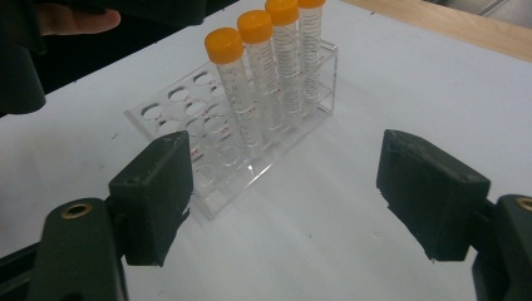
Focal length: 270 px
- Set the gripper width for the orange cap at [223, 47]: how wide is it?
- 1.9 centimetres.
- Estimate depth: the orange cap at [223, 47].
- 14.8 centimetres.
